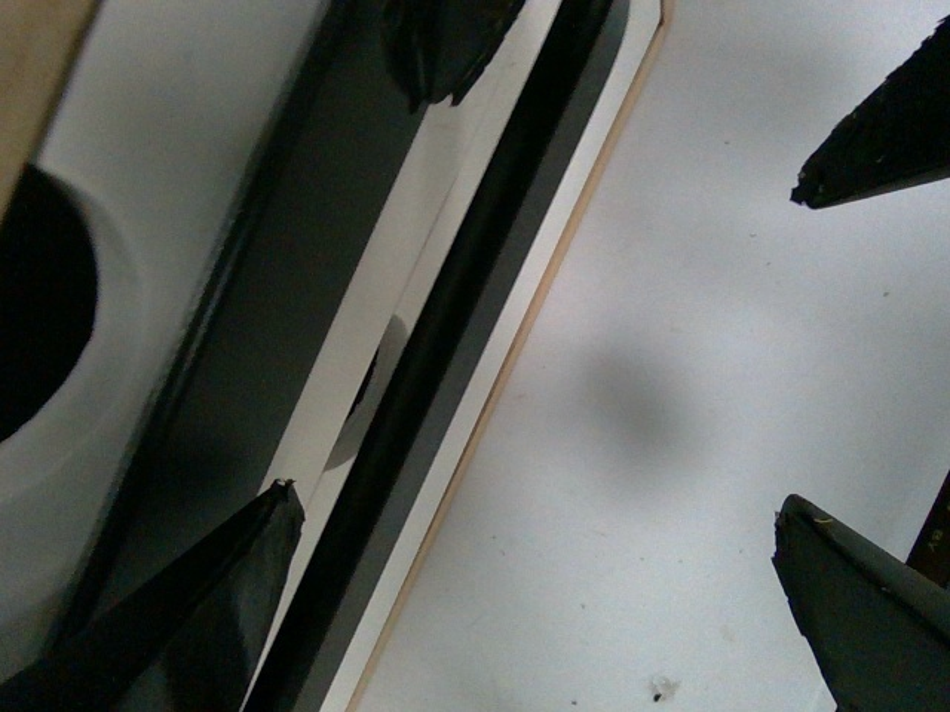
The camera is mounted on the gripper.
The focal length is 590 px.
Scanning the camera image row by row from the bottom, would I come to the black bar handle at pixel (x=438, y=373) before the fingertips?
No.
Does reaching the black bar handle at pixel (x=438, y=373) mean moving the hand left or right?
Left.
